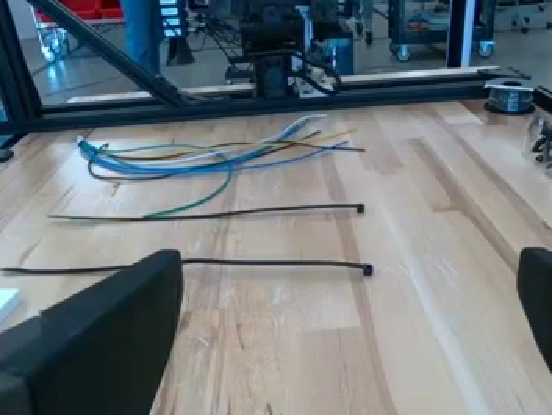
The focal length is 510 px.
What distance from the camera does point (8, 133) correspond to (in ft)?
2.428

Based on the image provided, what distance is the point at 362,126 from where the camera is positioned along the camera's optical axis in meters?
0.655

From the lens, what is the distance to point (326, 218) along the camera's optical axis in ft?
1.494

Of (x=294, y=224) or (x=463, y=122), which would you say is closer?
(x=294, y=224)

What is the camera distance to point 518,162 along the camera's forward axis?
521 mm

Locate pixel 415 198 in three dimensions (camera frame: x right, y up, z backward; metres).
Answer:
(0.132, 0.009, -0.473)

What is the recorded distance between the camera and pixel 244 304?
35.9 centimetres

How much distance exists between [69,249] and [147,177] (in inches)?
5.62

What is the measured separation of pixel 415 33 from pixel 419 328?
3.738m

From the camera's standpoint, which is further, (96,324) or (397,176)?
(397,176)

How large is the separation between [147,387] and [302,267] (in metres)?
0.305

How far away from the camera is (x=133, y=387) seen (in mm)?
85

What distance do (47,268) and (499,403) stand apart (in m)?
0.346

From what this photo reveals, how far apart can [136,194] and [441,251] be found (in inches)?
12.18

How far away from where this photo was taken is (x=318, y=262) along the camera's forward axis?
39.4cm

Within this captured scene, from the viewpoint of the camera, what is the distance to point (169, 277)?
98mm

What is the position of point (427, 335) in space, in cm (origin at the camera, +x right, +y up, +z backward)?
(9.6, -8.0, -31.5)

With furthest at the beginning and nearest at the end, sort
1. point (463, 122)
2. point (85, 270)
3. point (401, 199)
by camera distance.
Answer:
point (463, 122), point (401, 199), point (85, 270)

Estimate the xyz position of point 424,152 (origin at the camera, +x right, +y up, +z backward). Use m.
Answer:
(0.169, 0.062, -0.562)

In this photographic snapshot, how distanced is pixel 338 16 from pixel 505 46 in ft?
13.517

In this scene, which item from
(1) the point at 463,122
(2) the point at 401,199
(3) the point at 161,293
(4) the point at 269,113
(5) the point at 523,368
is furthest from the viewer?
(4) the point at 269,113

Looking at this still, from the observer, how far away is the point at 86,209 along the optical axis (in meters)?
0.511
